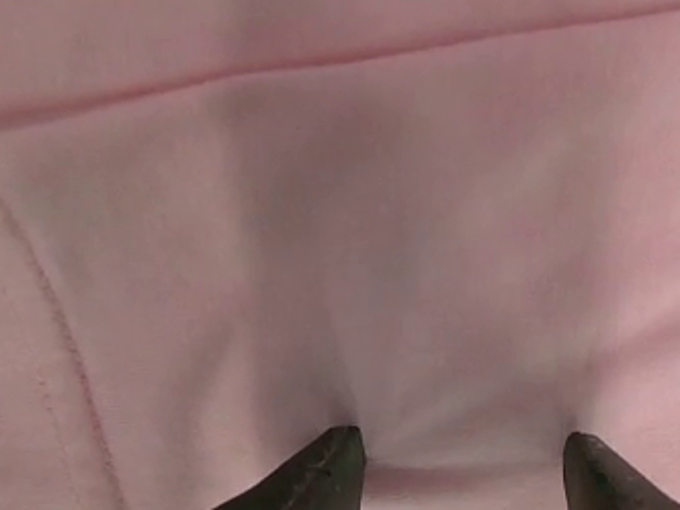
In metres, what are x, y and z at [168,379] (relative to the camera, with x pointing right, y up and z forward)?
(-0.030, -0.022, 0.146)

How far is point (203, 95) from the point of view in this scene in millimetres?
129

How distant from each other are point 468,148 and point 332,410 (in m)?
0.054

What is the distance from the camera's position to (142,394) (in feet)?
0.484

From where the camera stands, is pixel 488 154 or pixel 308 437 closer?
pixel 488 154

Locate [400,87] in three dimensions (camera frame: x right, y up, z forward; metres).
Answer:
(0.010, 0.025, 0.126)

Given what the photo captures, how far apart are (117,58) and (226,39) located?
1.6 cm

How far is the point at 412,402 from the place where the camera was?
0.474 feet

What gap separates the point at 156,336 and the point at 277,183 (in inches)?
1.38

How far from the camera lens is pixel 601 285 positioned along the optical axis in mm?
135

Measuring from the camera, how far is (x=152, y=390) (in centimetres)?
14.7

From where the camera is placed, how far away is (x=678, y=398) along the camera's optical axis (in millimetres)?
141

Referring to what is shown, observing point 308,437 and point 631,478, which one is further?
point 308,437

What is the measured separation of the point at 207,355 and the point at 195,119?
0.132 feet

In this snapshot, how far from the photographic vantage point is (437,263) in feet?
0.447

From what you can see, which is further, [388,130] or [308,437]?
[308,437]

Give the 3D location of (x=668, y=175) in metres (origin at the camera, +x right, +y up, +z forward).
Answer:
(0.054, 0.014, 0.128)

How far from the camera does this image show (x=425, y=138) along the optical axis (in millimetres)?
129

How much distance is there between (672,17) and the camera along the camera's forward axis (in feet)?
0.394

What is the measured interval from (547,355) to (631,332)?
1.6cm
